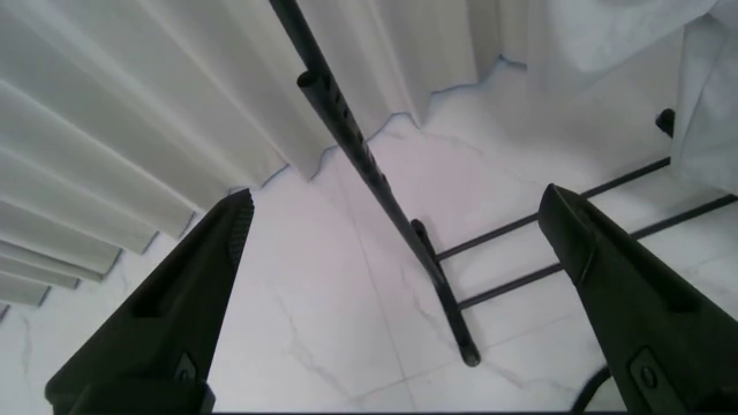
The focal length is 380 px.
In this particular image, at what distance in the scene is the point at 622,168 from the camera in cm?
99.7

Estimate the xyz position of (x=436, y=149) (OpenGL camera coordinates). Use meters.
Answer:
(0.230, 0.204, -1.234)

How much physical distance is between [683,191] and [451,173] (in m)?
0.581

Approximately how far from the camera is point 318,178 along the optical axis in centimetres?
135.2

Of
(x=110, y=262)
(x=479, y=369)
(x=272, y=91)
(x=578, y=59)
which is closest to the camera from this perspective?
(x=578, y=59)

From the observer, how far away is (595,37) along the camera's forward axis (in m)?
0.531

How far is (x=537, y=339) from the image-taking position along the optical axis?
87.8cm

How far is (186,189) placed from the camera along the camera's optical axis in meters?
1.265

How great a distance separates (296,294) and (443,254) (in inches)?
18.22

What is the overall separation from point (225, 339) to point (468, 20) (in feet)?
3.930

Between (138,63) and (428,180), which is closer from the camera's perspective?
(138,63)

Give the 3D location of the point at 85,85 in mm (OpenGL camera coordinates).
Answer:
(-711, 319, -939)

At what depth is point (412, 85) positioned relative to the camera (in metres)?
1.175

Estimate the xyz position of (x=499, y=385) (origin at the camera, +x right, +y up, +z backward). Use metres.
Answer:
(0.307, -0.402, -0.861)

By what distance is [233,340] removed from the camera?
115.9 cm

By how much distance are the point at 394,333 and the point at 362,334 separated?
9.2 cm

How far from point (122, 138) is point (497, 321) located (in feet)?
3.708

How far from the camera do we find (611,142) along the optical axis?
3.418ft

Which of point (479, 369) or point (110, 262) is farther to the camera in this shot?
point (110, 262)

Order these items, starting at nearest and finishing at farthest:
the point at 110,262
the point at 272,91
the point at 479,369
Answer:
the point at 479,369
the point at 272,91
the point at 110,262

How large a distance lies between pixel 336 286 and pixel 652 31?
0.916 m

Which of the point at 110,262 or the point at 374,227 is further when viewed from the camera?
the point at 110,262

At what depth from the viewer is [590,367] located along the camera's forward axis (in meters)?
0.818
